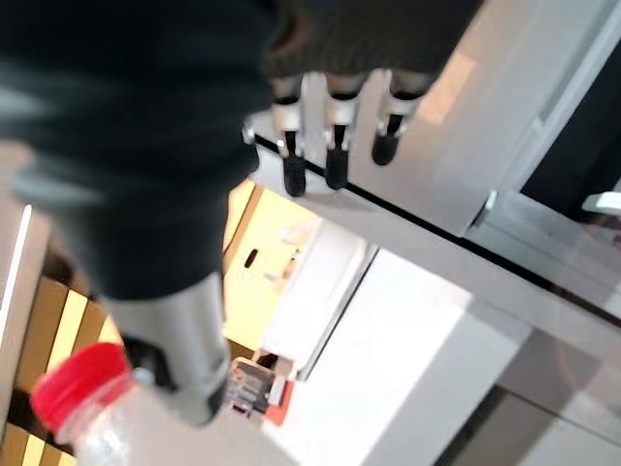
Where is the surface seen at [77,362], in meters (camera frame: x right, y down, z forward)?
(-0.068, 0.036, 0.096)

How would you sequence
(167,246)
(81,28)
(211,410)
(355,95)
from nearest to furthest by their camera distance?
(81,28) → (167,246) → (211,410) → (355,95)

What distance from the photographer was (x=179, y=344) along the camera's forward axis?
7.0 centimetres

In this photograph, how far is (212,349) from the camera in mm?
77

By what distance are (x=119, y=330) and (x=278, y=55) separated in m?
0.068

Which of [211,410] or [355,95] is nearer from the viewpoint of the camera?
[211,410]

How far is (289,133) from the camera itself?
161 millimetres

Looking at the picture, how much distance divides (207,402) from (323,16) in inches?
3.68

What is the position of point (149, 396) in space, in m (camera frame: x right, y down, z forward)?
(-0.043, 0.044, 0.090)

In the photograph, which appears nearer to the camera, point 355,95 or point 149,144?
point 149,144

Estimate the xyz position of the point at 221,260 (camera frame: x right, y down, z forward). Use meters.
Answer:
(-0.017, 0.003, 0.069)

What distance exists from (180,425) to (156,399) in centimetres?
2.4

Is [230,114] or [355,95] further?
[355,95]

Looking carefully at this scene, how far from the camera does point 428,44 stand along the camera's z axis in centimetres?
6.5

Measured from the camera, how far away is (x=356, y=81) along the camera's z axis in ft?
0.395

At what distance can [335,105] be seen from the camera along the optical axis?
0.473ft

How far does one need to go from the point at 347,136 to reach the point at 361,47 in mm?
103

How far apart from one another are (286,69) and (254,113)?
17 mm

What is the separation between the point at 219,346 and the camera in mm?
80

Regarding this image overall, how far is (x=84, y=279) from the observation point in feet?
0.202

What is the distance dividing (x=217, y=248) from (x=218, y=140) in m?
0.023

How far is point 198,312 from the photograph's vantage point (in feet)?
0.224

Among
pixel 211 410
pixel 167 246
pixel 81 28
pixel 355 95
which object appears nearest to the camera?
pixel 81 28
